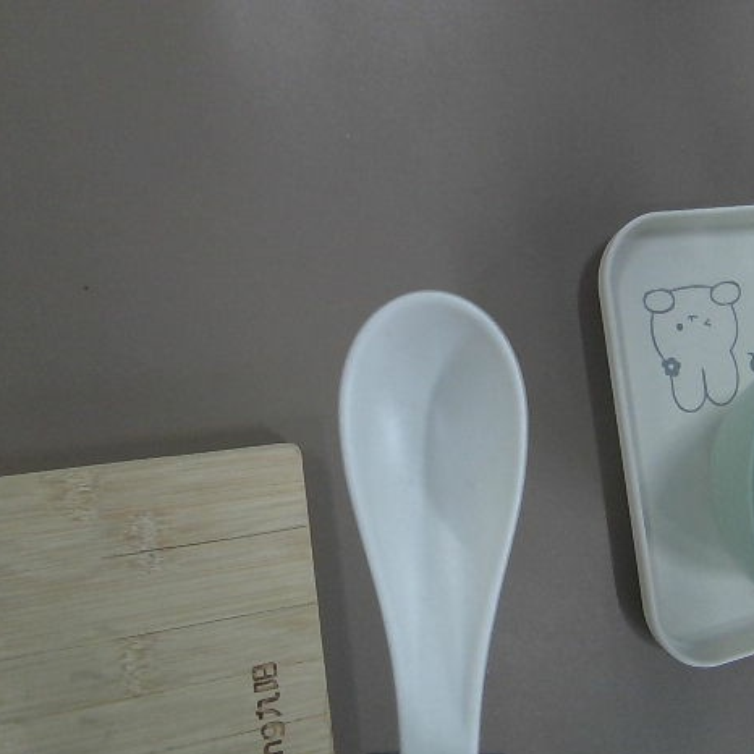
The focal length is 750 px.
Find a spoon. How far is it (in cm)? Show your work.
Location: (432, 384)
Edge pixels: (361, 533), (512, 533)
Apparent span = 512 - 361 = 151 px
Real span ≈ 3.3 cm
Depth = focal length * real span / apparent span = 750 * 3.3 / 151 = 16.4 cm
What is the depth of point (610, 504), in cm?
36.2
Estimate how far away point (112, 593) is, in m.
0.278
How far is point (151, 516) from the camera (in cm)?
28.4
